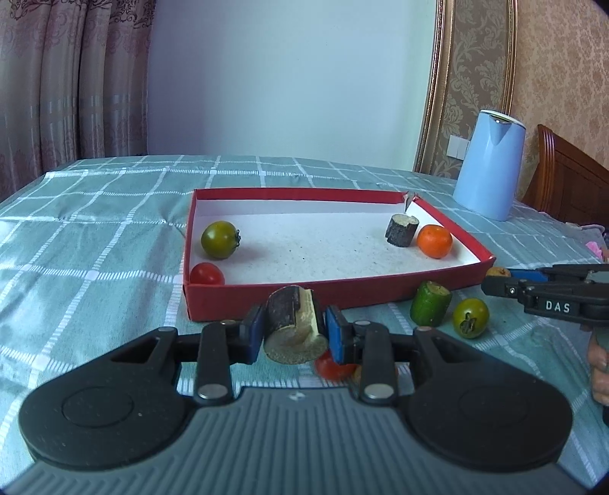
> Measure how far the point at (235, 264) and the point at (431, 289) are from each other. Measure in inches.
About 6.7 inches.
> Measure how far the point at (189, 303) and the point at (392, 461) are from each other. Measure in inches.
About 6.4 inches.
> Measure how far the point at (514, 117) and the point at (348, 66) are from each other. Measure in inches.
About 30.9 inches.
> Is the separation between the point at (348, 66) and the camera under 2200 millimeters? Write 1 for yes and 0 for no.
1
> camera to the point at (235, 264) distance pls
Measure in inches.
About 9.9 inches.
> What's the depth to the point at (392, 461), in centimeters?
About 3.8 centimeters.
